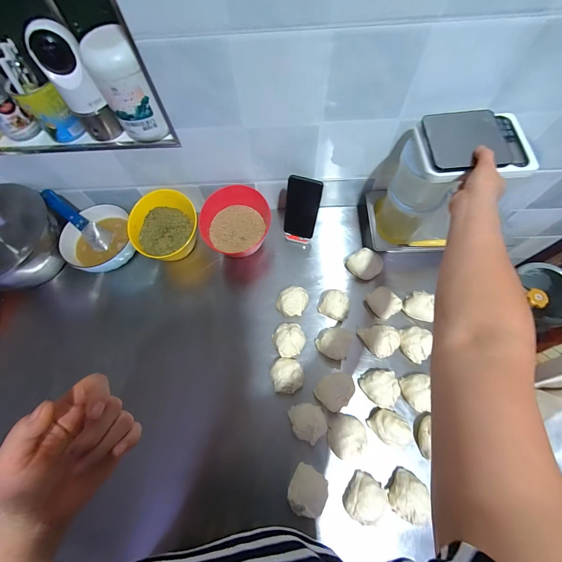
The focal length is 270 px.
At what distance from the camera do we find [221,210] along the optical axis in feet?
2.161

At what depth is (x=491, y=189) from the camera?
38.0 cm

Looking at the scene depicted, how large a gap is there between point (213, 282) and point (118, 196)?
343 millimetres

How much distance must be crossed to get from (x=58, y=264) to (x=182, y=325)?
1.112ft

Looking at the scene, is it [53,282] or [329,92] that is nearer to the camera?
[329,92]

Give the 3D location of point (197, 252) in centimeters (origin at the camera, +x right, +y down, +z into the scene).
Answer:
(-22.1, -7.5, 71.6)

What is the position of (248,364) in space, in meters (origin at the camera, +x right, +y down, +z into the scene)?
(-0.109, 0.277, 0.898)

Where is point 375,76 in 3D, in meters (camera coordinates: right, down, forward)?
(0.157, -0.338, 0.448)

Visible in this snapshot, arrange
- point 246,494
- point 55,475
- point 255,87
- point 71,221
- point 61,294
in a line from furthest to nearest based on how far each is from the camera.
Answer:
point 61,294 → point 71,221 → point 246,494 → point 255,87 → point 55,475

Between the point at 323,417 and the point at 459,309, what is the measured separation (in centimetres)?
34.6

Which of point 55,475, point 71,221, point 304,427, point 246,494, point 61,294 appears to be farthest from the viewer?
point 61,294

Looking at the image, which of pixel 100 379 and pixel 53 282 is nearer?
pixel 100 379

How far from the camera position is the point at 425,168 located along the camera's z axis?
1.519 feet

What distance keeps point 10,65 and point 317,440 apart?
0.908 m

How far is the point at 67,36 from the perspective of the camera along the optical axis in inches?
17.64

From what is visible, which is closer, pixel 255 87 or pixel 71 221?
pixel 255 87

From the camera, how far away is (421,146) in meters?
0.474

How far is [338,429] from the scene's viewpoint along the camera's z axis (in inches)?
20.67

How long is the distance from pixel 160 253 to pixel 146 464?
21.57 inches

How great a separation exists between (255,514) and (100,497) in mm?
371

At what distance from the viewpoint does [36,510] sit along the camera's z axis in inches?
8.44

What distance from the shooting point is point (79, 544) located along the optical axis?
1.928ft

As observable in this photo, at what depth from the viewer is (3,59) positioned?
494 mm
